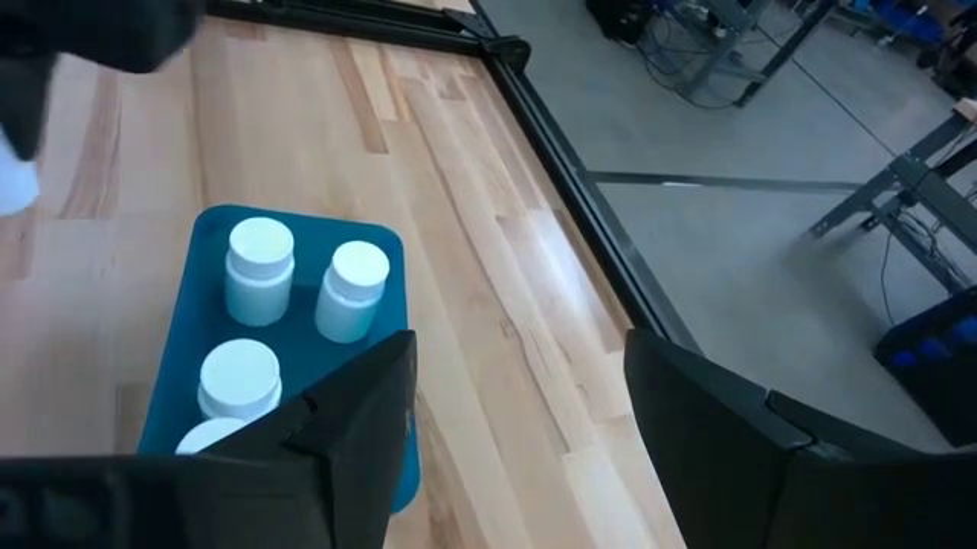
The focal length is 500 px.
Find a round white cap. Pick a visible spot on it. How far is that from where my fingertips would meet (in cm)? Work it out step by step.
Where the fingertips would meet: pixel (532, 357), depth ≈ 10.9 cm
Round white cap: pixel (263, 243), depth ≈ 29.2 cm
Forward = object depth − fingertip depth = 29.2 − 10.9 = 18.3 cm
Right of the fingertips ≈ -14.1 cm
Down from the fingertips ≈ -3.6 cm
Total distance = √(forward² + right² + down²) = √(18.3² + (-14.1)² + (-3.6)²) = 23.4 cm
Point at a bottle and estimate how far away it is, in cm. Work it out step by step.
Location: (351, 295)
Edges: (322, 282), (378, 301)
Size in pixels = √((378 − 322)² + (301 − 282)²) = 59 px
Physical size ≈ 3.7 cm
Depth = focal length × physical size / size in pixels = 500 × 3.7 / 59 = 31.4 cm
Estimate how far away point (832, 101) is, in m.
4.149
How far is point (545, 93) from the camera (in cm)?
257.5
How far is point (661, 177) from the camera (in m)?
2.472
